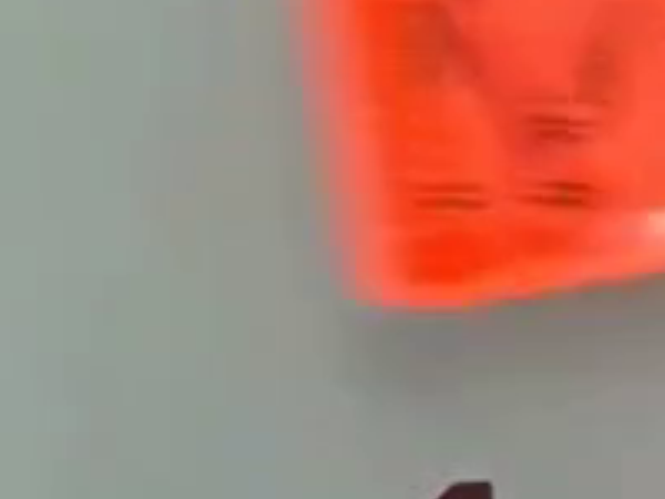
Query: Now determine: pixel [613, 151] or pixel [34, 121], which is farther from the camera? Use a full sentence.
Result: Of pixel [613, 151] and pixel [34, 121], the one farther from the camera is pixel [34, 121].
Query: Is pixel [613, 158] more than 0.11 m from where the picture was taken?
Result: Yep.
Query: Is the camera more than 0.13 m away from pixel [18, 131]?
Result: Yep.
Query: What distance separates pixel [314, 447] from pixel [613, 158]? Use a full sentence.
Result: The direct distance between pixel [314, 447] and pixel [613, 158] works out to 0.092 m.
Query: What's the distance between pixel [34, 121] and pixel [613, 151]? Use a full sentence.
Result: The distance separating pixel [34, 121] and pixel [613, 151] is roughly 0.137 m.
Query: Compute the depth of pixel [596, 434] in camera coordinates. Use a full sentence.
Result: Looking through the camera, pixel [596, 434] is about 0.223 m away.
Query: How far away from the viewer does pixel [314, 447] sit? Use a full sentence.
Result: The distance between the lens and pixel [314, 447] is 0.237 m.
